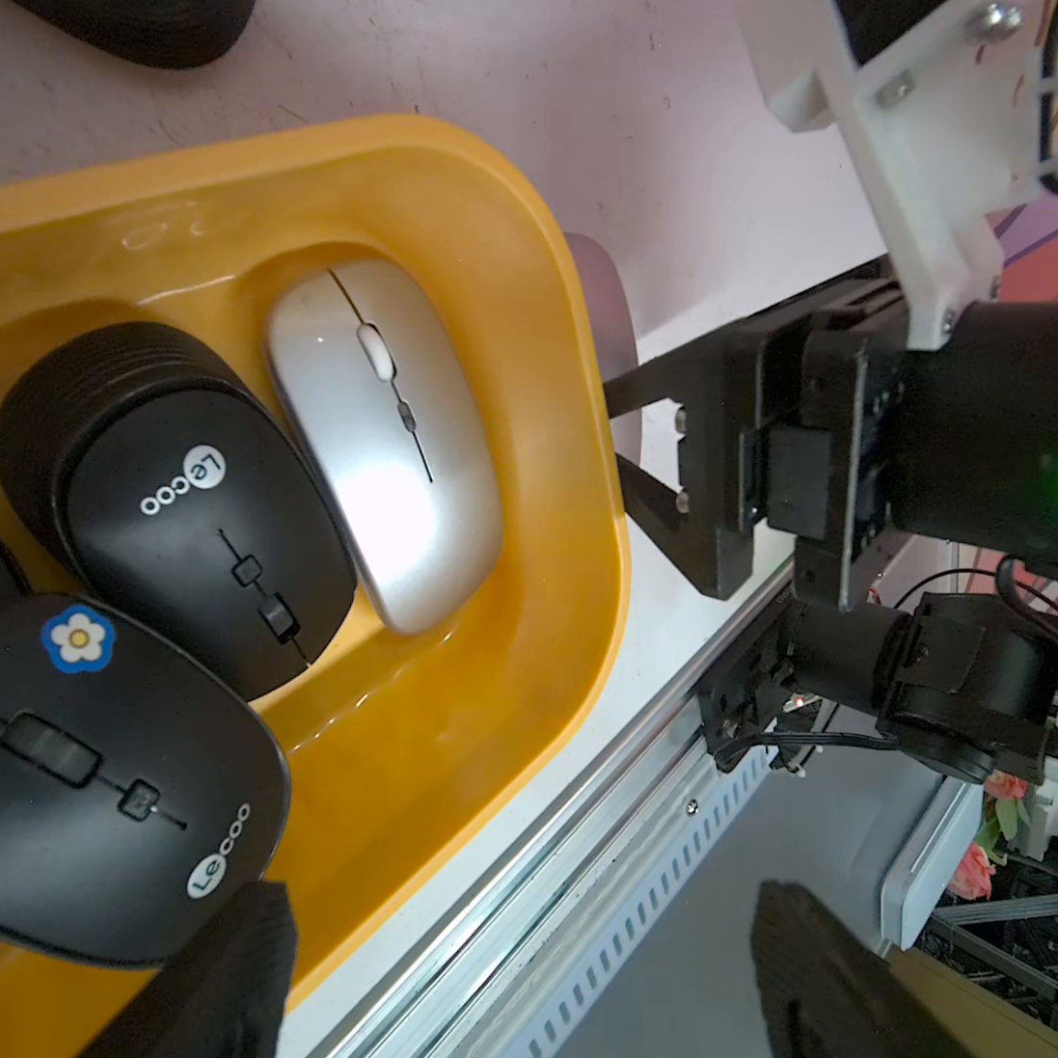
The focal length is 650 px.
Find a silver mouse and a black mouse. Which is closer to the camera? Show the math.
Silver mouse: pixel (364, 361), depth ≈ 18.1 cm
Black mouse: pixel (67, 795), depth ≈ 12.8 cm
Comparison: 12.8 < 18.1
Answer: black mouse
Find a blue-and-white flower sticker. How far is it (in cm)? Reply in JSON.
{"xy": [81, 638], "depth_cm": 13.2}
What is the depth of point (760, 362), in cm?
15.3
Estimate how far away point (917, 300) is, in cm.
15.1
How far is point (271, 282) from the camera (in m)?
0.180
